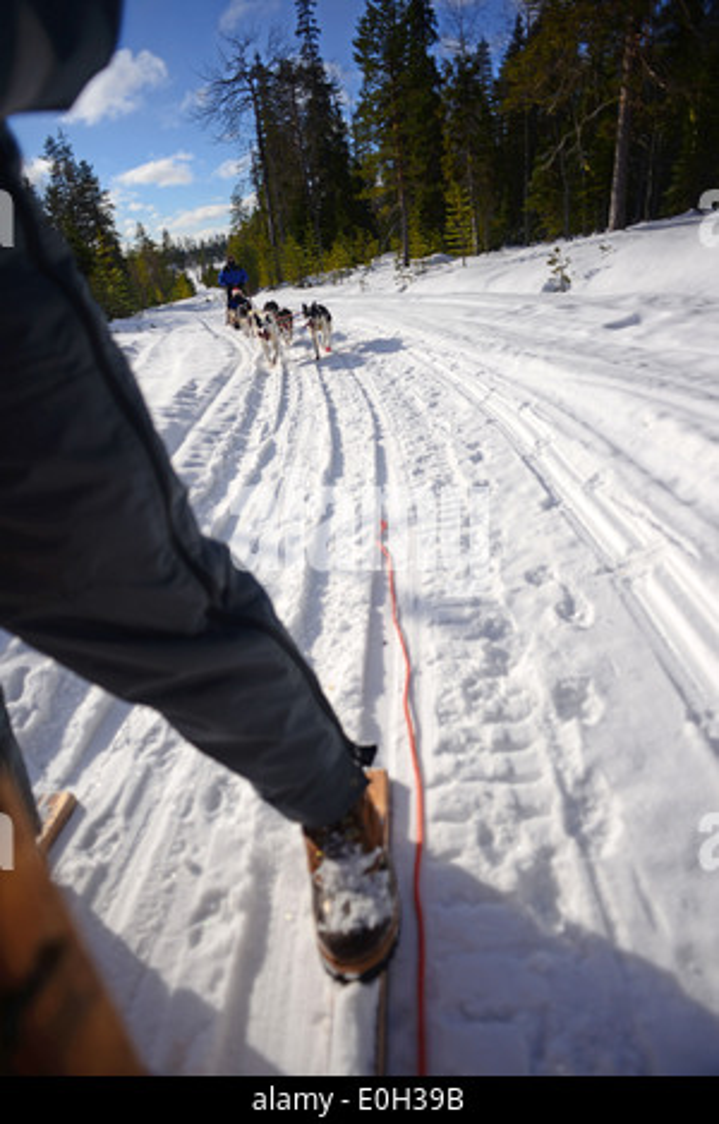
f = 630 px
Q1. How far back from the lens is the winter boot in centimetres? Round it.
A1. 92 cm.

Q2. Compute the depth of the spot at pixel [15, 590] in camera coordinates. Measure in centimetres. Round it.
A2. 78 cm.

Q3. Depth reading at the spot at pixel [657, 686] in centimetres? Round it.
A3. 116 cm.

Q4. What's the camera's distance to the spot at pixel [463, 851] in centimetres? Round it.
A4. 102 cm.

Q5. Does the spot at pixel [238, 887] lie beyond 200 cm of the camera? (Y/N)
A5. N.

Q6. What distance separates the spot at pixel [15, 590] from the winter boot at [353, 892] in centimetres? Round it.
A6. 62 cm.

